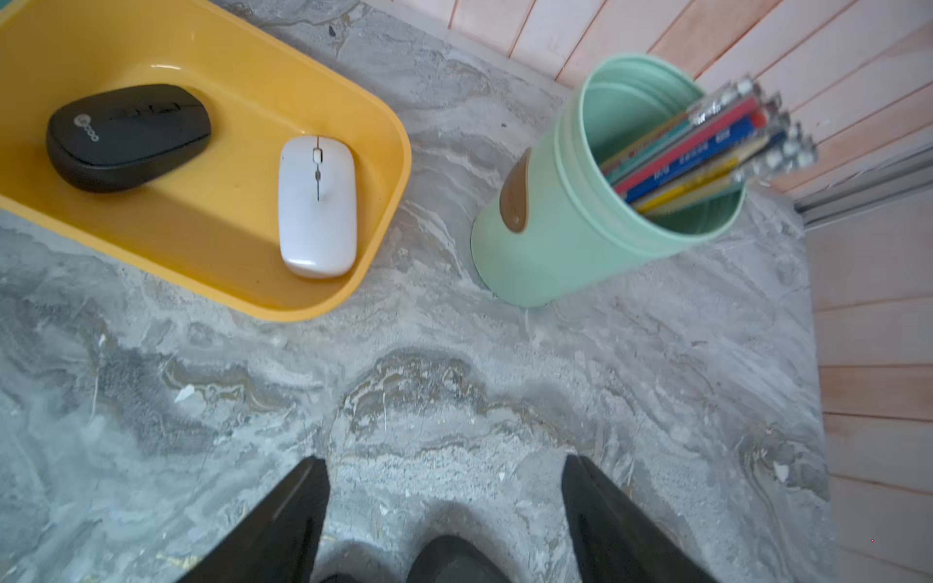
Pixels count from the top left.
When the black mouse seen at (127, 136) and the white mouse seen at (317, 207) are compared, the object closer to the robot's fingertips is the white mouse.
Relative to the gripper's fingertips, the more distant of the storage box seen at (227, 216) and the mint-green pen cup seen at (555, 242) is the storage box.
